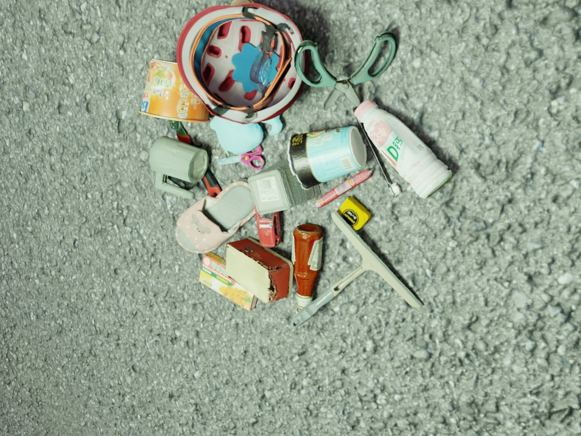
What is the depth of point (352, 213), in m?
1.056
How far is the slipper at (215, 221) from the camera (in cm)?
124.7
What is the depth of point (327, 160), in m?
0.969
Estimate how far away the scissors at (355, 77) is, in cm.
93.9
